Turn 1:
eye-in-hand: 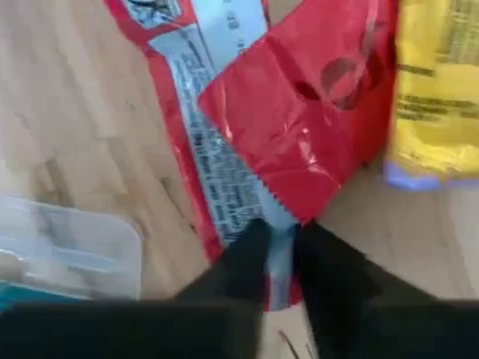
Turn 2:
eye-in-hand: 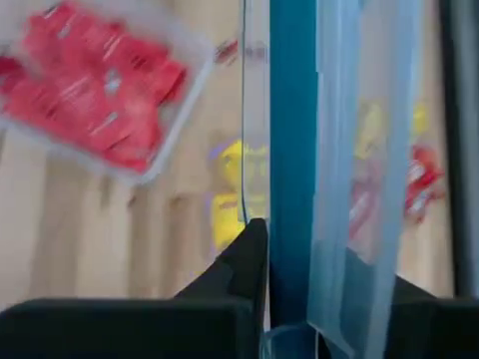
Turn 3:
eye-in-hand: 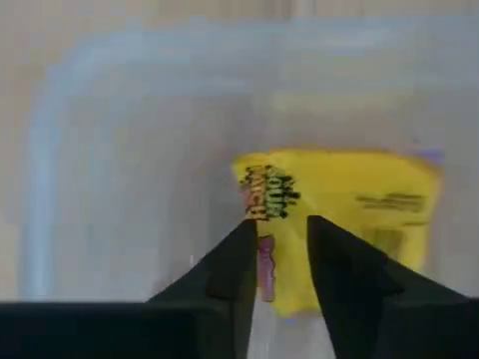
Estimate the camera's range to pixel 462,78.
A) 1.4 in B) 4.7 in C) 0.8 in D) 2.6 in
B
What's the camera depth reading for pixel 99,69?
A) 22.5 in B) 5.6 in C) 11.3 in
B
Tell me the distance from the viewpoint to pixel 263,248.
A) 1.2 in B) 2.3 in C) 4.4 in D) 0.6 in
C
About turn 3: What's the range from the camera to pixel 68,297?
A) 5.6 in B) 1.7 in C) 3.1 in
A
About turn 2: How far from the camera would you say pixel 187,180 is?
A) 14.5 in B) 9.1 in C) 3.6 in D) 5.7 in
A
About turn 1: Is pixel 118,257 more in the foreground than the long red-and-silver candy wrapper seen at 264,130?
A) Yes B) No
B
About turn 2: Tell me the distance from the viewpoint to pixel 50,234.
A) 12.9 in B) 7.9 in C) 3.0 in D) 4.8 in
A
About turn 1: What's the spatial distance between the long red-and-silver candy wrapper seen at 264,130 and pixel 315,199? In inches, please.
0.8 in
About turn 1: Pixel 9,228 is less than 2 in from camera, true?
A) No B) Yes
A
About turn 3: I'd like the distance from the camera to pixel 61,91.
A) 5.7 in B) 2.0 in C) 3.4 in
A
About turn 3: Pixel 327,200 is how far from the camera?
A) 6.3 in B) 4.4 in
B
